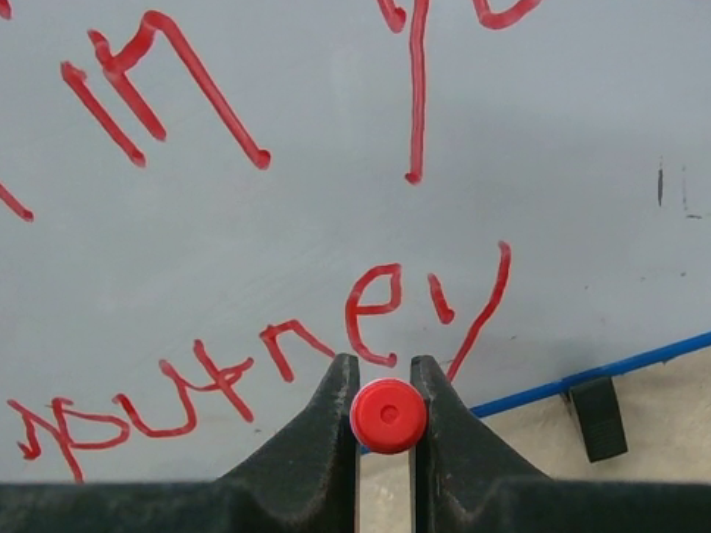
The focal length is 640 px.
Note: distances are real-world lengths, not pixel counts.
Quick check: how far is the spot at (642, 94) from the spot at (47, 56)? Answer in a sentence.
The segment joining the spot at (642, 94) and the spot at (47, 56) has a length of 12.4 cm.
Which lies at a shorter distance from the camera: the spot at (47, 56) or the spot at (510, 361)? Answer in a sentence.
Of the spot at (510, 361) and the spot at (47, 56), the one nearer the lens is the spot at (47, 56).
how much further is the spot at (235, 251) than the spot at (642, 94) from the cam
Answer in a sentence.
The difference in camera distance, the spot at (235, 251) minus the spot at (642, 94), is 2.2 cm.
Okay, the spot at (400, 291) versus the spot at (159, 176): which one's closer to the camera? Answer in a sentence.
When the spot at (400, 291) and the spot at (159, 176) are compared by distance to the camera, the closer is the spot at (159, 176).
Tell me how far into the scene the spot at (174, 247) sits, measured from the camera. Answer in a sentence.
From where the picture was taken, the spot at (174, 247) is about 15.9 cm away.
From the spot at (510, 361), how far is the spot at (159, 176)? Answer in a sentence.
The real-world distance between the spot at (510, 361) and the spot at (159, 176) is approximately 11.2 cm.
